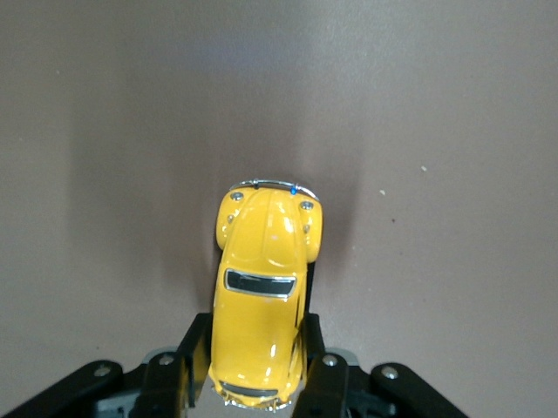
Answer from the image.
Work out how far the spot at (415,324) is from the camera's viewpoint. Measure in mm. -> ~176mm.
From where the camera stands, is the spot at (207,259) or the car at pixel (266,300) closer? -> The car at pixel (266,300).
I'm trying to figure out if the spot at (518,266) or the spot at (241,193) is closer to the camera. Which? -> The spot at (241,193).
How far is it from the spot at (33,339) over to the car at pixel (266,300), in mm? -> ~128mm.
